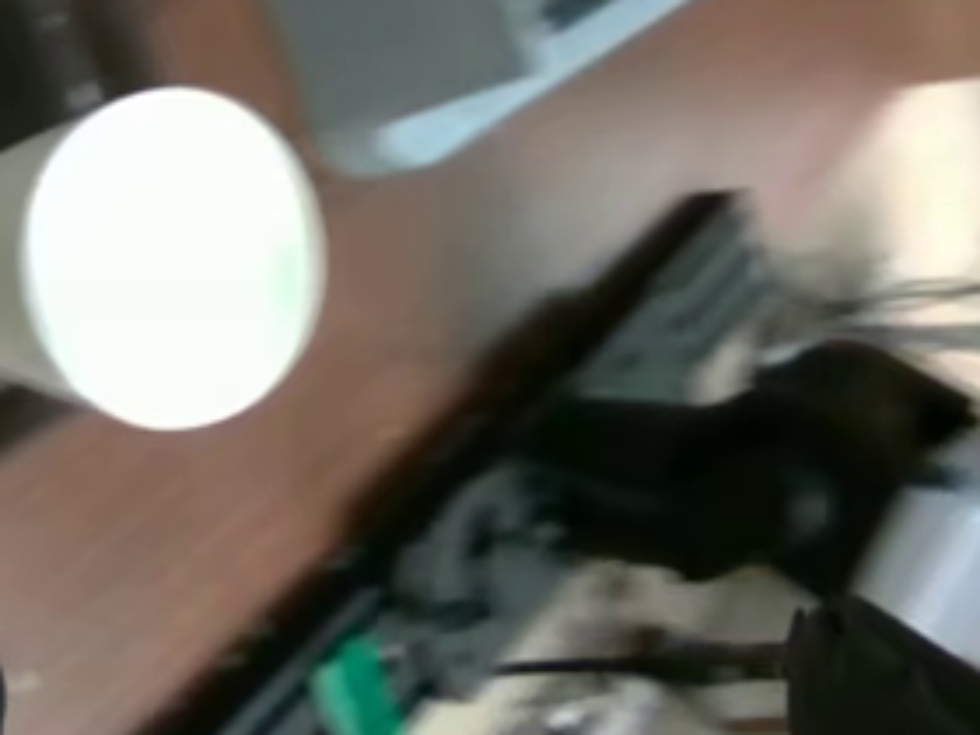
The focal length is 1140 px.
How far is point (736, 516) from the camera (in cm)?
37.3
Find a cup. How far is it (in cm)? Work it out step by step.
Position in the image: (117, 250)
Opposite edges: (63, 128), (194, 426)
Span in the image = √((194 − 63)² + (426 − 128)²) = 326 px
Actual span ≈ 7.2 cm
Distance = focal length × actual span ÷ span in the image = 1140 × 7.2 ÷ 326 = 25.2 cm
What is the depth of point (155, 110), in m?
0.250
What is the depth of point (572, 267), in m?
0.505
